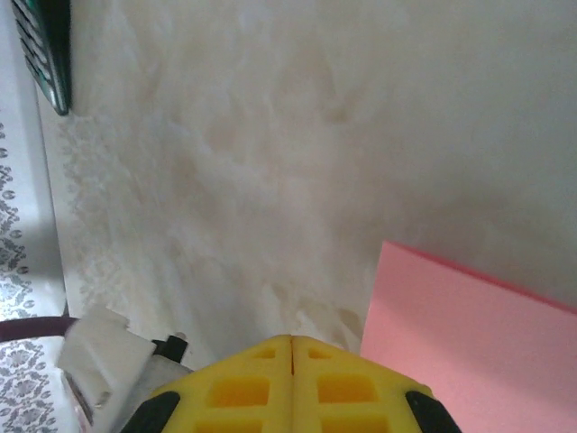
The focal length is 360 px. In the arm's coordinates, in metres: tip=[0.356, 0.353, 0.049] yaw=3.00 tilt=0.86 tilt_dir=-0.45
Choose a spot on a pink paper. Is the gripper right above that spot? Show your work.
Pink paper: at (493, 347)
Spot straight below the gripper: (373, 310)
Error right in the image ≈ 0.037 m
Error up in the image ≈ 0.003 m
Image right, in the arm's axes = (cos(yaw), sin(yaw)) = (cos(3.00), sin(3.00)) = (-0.990, 0.141)
Image up, in the arm's axes = (-sin(yaw), cos(yaw)) = (-0.141, -0.990)
Move = error right * image right + error up * image up = 0.037 * (-0.990, 0.141) + 0.003 * (-0.141, -0.990) = (-0.037, 0.002) m
Goal = tip + move = (0.356, 0.353) + (-0.037, 0.002) = (0.319, 0.355) m
Distance to move = sqrt((-0.037)^2 + 0.002^2) = 0.037 m
Lined up (within 0.02 m)? 0.037 >= 0.02, so no
